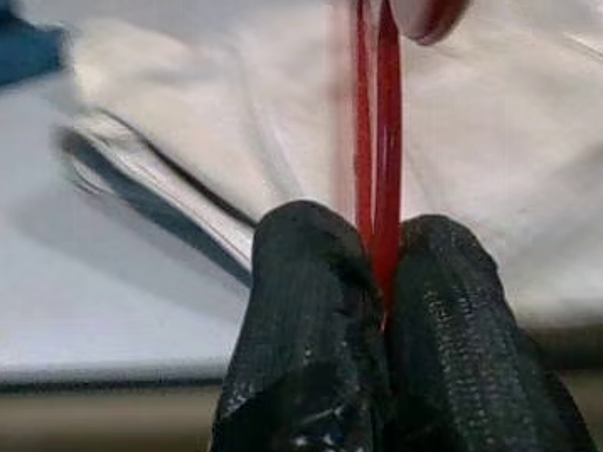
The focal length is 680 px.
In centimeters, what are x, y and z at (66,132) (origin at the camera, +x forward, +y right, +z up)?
(34.8, -12.1, 4.8)

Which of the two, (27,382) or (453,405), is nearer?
(453,405)

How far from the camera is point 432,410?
0.204ft

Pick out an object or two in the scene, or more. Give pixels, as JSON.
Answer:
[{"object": "hanger", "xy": [371, 78]}]

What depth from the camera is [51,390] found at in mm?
263

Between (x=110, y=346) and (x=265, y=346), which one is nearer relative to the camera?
(x=265, y=346)

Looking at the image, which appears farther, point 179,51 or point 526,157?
point 179,51

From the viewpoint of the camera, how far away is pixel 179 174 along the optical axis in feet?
1.03

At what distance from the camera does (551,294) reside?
241 millimetres

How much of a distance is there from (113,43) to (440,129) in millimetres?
301

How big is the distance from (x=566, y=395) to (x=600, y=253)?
20.1cm

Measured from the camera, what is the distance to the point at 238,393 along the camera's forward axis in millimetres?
64

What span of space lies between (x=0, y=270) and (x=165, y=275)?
80mm

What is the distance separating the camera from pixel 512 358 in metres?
0.06

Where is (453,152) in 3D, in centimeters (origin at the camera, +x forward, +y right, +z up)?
(29.7, 6.7, 3.2)

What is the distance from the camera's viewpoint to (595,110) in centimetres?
31.3

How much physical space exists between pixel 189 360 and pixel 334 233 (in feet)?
0.62

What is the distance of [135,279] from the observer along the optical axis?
11.83 inches
